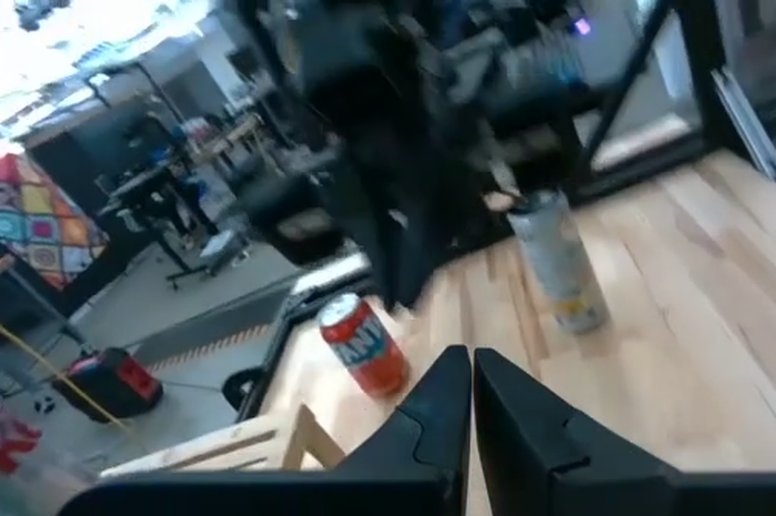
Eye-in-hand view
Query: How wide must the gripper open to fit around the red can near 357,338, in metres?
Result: ~0.059 metres
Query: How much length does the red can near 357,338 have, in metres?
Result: ~0.131 metres
